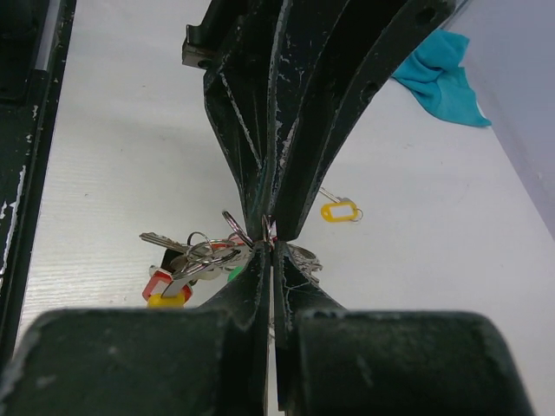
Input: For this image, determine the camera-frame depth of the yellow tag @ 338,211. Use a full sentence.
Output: The image puts the yellow tag @ 338,211 at a depth of 15.6 in.
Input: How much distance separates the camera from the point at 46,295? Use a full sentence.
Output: The distance between the lens and the point at 46,295 is 9.9 in.
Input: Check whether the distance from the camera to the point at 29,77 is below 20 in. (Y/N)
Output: Y.
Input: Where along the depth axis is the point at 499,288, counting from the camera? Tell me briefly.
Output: The depth at the point at 499,288 is 17.2 in.
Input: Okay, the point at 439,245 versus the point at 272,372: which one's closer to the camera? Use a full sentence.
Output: Of the point at 439,245 and the point at 272,372, the camera is closer to the point at 272,372.
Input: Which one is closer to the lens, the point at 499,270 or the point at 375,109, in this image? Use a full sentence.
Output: Of the point at 499,270 and the point at 375,109, the shallower in depth is the point at 499,270.
